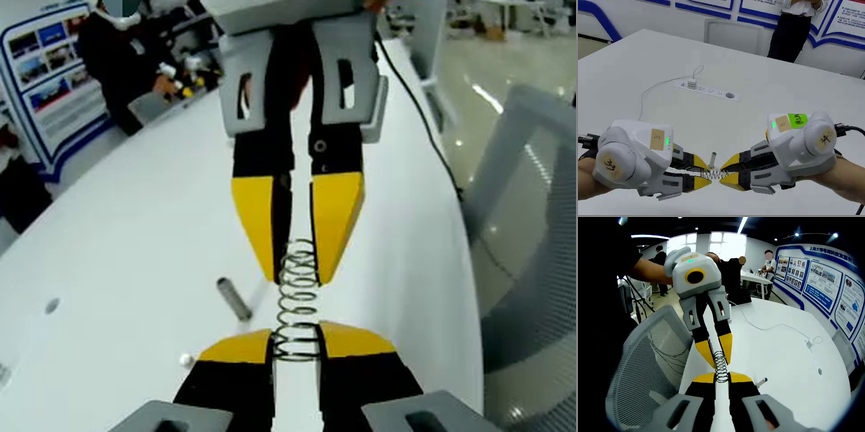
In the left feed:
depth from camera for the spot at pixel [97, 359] 29.7 centimeters
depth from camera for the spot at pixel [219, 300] 33.7 centimeters
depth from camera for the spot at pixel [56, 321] 36.7 centimeters
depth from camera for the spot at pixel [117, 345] 31.2 centimeters
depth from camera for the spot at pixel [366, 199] 40.2 centimeters
